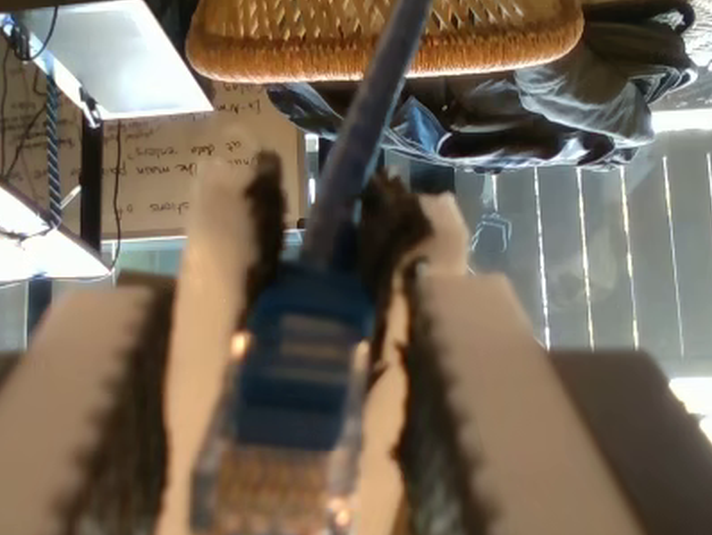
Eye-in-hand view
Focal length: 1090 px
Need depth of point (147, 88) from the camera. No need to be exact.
around 198 centimetres

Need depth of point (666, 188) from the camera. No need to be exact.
around 307 centimetres

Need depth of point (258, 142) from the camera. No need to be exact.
around 248 centimetres

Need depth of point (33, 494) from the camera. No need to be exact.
around 7 centimetres

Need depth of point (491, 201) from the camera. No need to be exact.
around 315 centimetres

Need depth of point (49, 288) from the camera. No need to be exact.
around 257 centimetres

